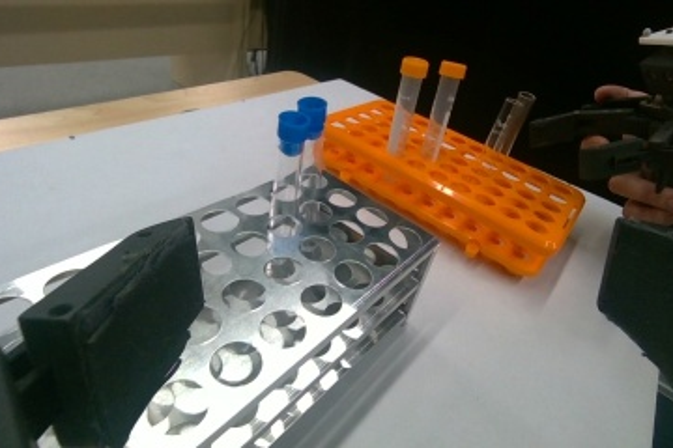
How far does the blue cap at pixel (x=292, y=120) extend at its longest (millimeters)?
Around 22 mm.
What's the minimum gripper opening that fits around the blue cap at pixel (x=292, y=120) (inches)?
Around 0.6 in.
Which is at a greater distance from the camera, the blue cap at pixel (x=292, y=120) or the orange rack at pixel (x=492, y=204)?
The orange rack.
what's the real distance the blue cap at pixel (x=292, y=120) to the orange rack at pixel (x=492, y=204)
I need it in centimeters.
Around 19.7 cm.
